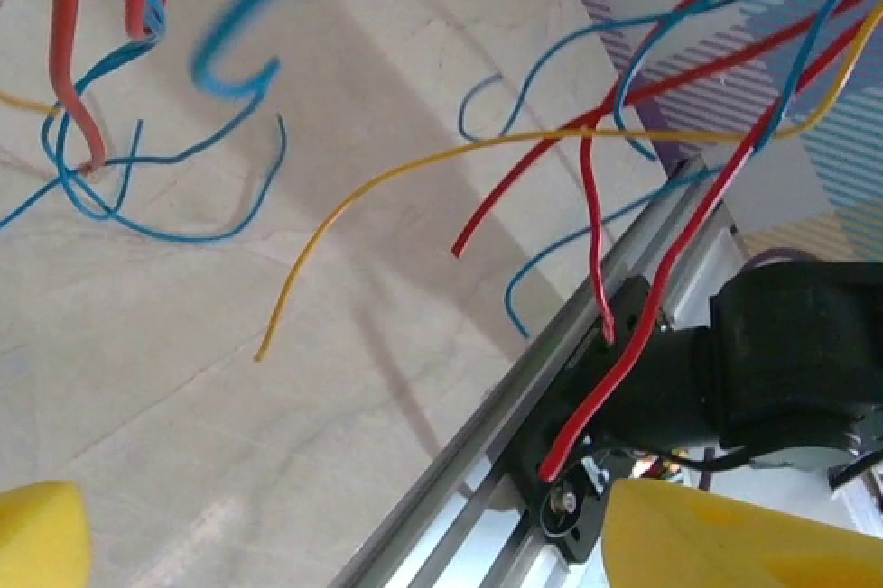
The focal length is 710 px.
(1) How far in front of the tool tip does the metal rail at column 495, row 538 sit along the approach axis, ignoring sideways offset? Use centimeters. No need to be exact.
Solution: 17
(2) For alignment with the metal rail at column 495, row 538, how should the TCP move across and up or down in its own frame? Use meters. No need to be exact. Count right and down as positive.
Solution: (+0.07, +0.19)
